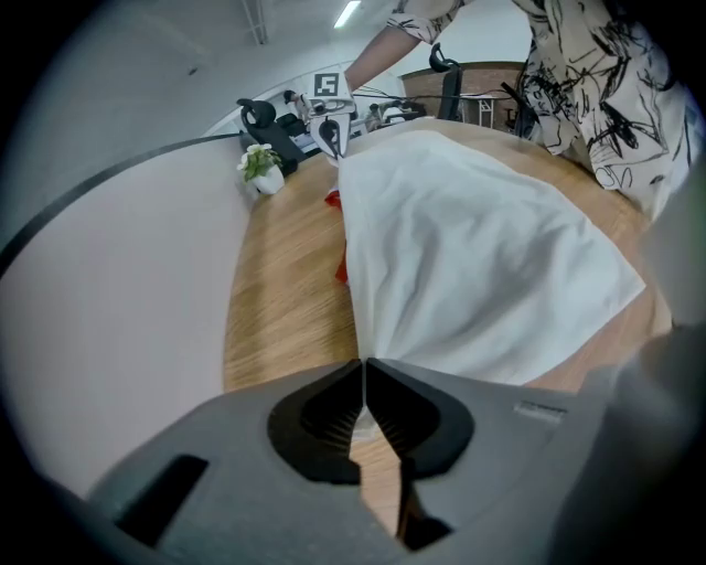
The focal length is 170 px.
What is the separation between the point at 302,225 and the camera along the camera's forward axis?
0.261m

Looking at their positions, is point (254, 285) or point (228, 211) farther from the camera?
point (228, 211)

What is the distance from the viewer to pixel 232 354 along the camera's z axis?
15.5 centimetres

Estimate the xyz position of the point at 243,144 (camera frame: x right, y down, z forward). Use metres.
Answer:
(-0.495, -0.576, 0.508)

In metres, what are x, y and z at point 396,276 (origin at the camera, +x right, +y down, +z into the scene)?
(0.031, -0.002, 0.136)

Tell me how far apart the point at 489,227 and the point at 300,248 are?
0.228m

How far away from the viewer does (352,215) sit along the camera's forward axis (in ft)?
0.688

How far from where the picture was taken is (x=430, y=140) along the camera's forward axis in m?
0.301

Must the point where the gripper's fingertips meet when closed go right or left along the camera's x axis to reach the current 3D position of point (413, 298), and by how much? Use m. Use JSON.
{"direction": "right", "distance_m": 0.033}

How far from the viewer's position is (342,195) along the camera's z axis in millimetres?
248

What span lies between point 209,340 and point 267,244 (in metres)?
0.176

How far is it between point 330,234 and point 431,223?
131 mm

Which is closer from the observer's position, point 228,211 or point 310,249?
point 310,249

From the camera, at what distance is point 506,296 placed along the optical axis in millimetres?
93

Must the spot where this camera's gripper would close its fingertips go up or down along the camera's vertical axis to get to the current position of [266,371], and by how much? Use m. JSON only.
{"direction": "down", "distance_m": 0.035}

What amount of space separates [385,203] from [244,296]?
0.231 m

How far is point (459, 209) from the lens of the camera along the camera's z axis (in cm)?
15.9

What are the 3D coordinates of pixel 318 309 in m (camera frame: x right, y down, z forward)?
(-0.040, 0.030, 0.159)

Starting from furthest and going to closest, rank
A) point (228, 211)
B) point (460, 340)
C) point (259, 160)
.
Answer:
point (259, 160)
point (228, 211)
point (460, 340)

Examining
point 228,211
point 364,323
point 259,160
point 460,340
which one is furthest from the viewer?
point 259,160

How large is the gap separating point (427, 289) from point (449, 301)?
19mm

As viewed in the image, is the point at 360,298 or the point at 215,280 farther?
the point at 215,280

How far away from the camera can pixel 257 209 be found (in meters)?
0.400

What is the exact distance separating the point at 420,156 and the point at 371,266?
0.272 metres

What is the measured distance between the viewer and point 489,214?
0.143m

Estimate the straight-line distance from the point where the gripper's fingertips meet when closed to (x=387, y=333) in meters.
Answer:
0.020

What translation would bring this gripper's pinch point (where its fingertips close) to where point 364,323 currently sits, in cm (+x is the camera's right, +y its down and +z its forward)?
(-0.4, -1.9, 1.6)
